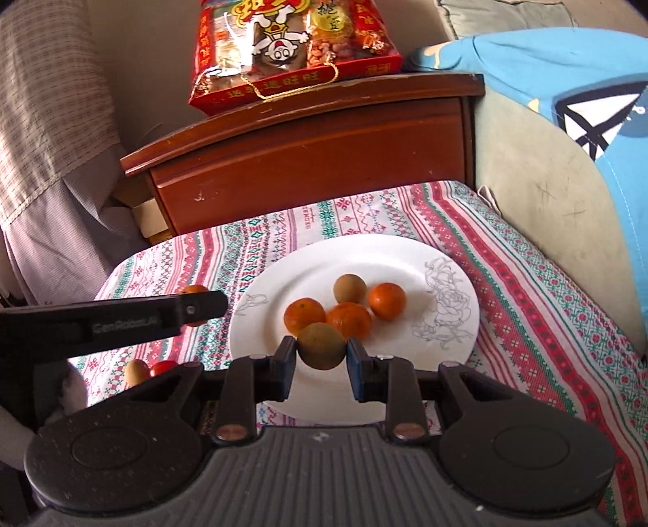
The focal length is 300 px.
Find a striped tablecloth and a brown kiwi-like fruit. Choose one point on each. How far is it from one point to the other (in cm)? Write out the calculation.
Striped tablecloth: at (527, 292), depth ≈ 21.1 cm
Brown kiwi-like fruit: at (321, 345), depth ≈ 13.6 cm
Offset across the image ≈ 17.5 cm
Depth offset = 21.1 - 13.6 = 7.5 cm
Straight-line distance = √(offset across the image² + depth offset²) = √(17.5² + 7.5²) = 19.0 cm
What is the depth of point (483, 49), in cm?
24.6
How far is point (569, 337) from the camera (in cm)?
16.6
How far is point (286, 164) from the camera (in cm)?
36.3
